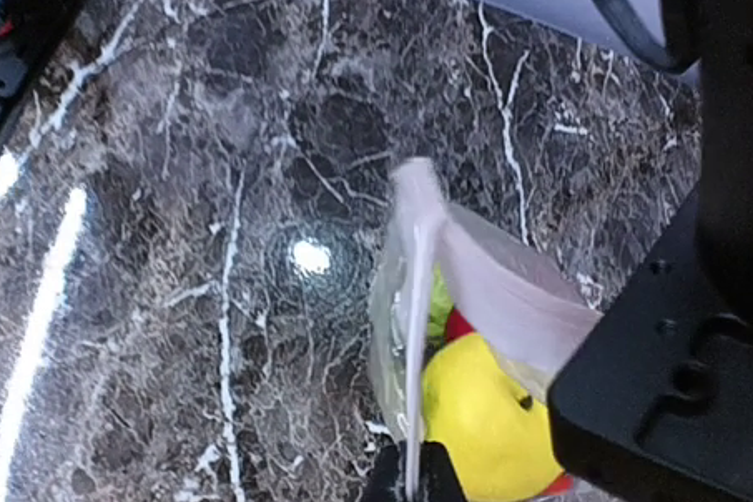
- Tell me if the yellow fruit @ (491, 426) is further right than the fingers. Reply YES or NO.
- YES
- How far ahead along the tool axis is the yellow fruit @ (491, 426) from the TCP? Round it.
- approximately 8 cm
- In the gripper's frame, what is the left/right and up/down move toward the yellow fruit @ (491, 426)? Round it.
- right 3 cm / down 9 cm
